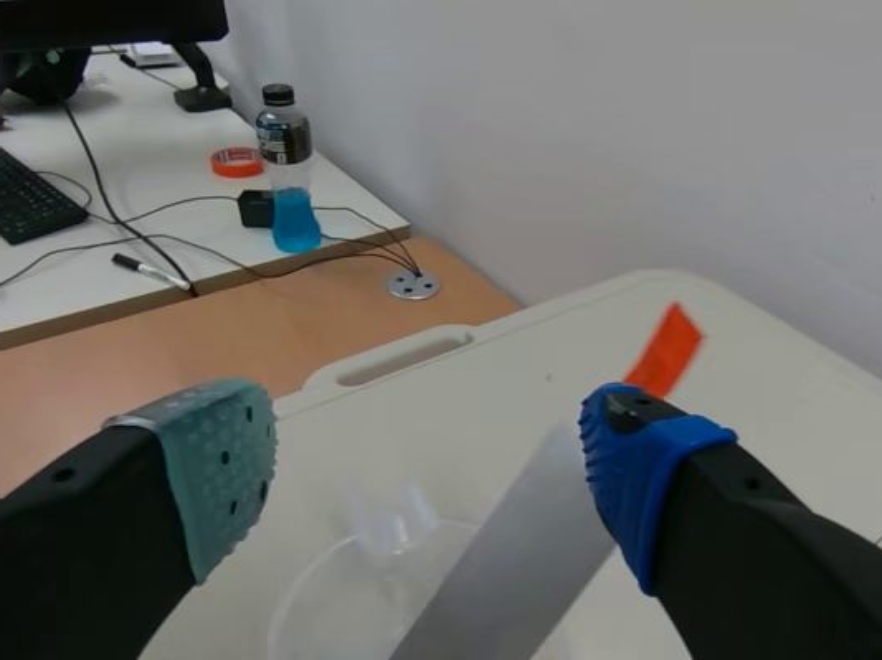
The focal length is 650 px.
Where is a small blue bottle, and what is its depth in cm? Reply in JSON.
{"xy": [286, 147], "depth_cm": 84.4}
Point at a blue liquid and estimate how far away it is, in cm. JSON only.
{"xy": [298, 231], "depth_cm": 94.2}
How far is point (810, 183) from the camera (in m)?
0.52
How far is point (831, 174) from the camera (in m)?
0.51
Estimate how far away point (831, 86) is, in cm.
48.1
